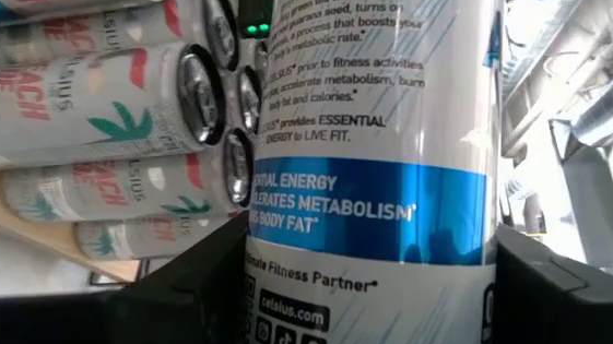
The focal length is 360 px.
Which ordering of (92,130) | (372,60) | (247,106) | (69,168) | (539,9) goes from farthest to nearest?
(539,9) → (247,106) → (69,168) → (92,130) → (372,60)

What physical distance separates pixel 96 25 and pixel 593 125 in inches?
120.27

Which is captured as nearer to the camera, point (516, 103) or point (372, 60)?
point (372, 60)

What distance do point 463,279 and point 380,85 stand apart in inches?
1.54

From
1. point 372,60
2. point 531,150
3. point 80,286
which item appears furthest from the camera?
point 531,150

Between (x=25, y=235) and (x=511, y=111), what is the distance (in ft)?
14.006

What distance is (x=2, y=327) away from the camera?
0.037m

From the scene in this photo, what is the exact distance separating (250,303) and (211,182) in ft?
0.463

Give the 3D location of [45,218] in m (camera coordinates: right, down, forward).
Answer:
(-0.176, 0.032, 0.240)

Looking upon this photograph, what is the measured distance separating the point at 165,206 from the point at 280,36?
0.170m

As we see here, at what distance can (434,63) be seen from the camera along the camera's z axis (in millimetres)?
66

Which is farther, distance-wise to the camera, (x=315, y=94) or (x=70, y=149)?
(x=70, y=149)

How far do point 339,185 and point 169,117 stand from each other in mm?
124

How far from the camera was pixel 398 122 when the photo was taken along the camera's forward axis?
0.211 feet

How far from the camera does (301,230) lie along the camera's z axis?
6.7cm

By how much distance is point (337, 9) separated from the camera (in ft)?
0.228

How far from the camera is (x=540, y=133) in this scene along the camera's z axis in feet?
11.112

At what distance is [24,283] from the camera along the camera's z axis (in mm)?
291

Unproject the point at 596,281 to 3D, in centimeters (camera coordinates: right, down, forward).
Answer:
(5.1, 1.9, 6.0)

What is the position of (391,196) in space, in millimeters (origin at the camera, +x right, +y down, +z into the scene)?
(15, 4, 63)

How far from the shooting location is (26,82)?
17.2 centimetres

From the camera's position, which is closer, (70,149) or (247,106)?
(70,149)

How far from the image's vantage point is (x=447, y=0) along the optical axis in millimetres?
68
